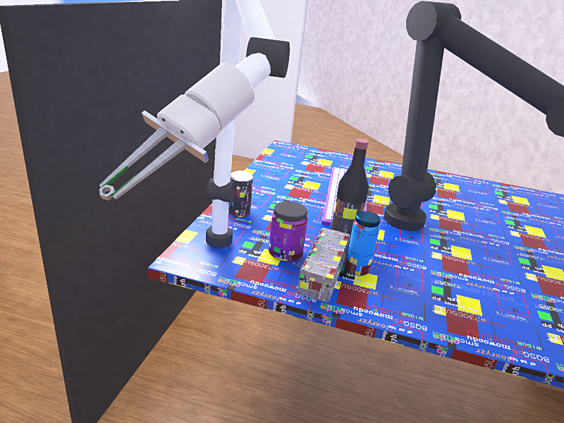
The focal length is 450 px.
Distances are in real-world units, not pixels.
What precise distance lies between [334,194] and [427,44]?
0.524 m

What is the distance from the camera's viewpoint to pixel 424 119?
121.9cm

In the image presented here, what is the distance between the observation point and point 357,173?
3.563 feet

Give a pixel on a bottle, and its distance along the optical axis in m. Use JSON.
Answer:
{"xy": [351, 191], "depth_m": 1.092}

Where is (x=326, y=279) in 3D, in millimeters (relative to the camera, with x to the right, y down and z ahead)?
(95, 147, 969)

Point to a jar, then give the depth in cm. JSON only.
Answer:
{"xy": [362, 243], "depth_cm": 104.8}

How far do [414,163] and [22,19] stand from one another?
39.09 inches

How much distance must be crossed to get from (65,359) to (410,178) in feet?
3.622

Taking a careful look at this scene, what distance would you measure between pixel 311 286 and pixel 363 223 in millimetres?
189

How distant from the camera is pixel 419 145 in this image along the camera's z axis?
124.5 cm

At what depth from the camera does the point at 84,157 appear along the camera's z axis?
1157 millimetres

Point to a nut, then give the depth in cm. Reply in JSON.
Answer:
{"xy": [105, 189], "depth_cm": 55.2}

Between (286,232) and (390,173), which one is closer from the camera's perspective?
(286,232)

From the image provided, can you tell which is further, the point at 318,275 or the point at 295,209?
the point at 295,209

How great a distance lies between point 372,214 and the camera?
1059mm

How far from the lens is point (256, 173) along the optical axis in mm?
1596

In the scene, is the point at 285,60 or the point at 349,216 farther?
the point at 349,216

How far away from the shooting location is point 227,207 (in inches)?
43.86

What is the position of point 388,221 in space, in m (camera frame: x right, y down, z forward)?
(0.319, 0.031, 1.349)

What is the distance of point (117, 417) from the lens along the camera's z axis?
5.043 feet
